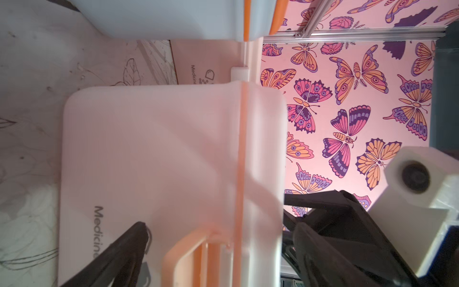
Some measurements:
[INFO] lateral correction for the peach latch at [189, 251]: left
